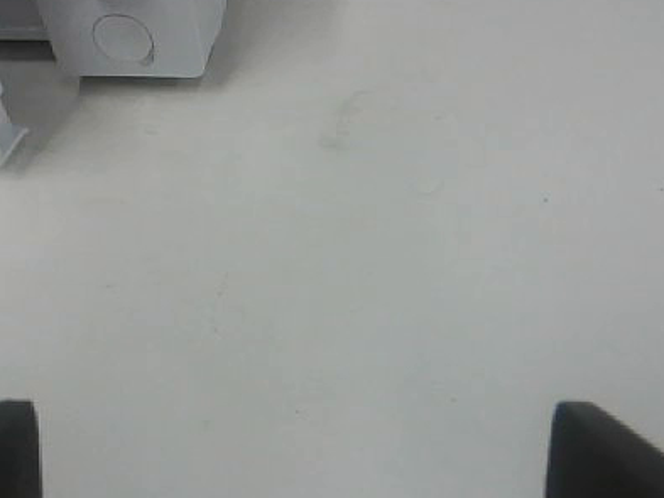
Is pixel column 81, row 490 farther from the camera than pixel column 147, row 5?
No
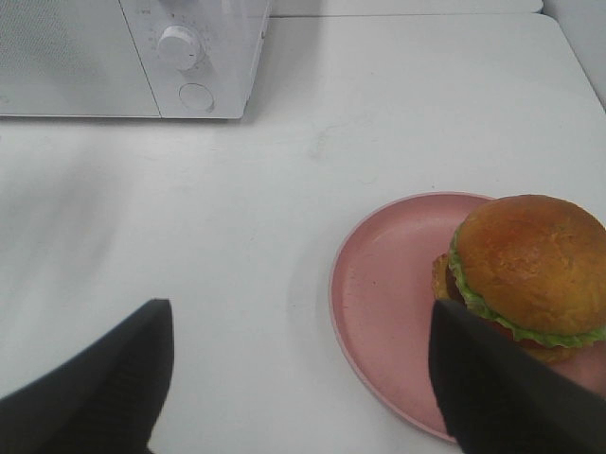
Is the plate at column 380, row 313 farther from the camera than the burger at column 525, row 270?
Yes
